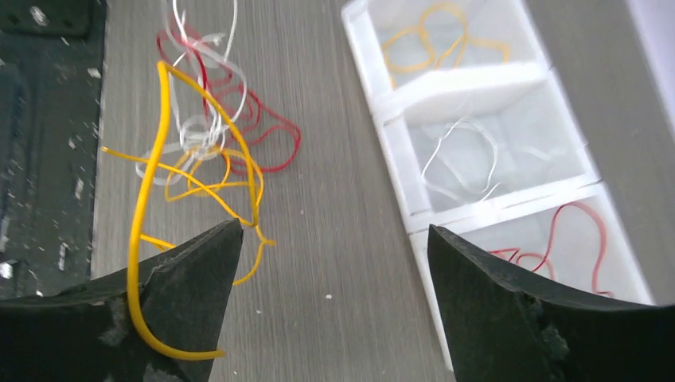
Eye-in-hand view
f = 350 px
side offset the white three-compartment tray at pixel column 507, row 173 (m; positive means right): 0.19
